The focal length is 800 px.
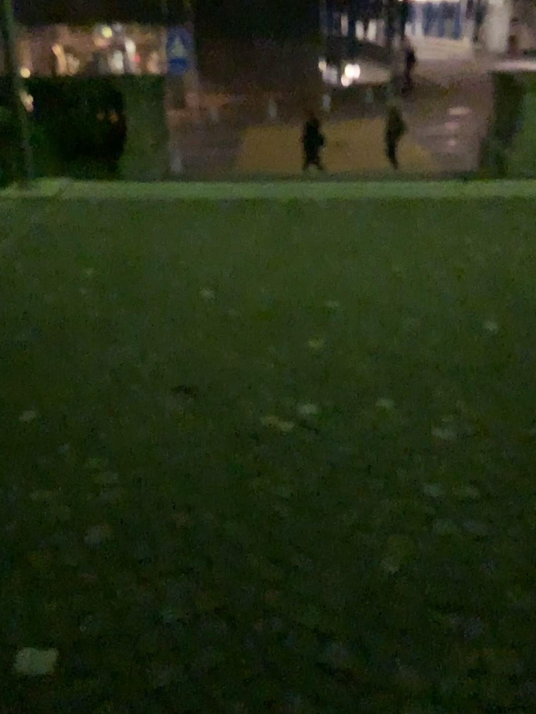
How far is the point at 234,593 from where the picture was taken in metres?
2.26

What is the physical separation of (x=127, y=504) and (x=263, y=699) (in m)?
0.96

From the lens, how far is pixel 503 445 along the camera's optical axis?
3003 millimetres

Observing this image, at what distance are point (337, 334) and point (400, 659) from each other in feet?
7.41

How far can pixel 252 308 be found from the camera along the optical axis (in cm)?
450

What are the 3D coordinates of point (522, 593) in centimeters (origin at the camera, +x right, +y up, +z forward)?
(71, -66, 224)

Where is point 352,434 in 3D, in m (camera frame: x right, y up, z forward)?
(0.33, -0.30, 3.11)

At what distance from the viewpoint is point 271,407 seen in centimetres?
334

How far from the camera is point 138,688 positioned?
6.42ft

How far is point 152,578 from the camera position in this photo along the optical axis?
2.33 meters

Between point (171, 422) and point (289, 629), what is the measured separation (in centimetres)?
127

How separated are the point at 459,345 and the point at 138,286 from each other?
2032 mm

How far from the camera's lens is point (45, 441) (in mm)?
3083

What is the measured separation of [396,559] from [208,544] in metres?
0.57

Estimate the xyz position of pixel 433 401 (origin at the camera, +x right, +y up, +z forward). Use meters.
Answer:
(0.70, -0.18, 3.36)

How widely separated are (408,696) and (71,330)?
283cm

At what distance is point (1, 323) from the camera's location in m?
4.32

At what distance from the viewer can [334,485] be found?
277 cm
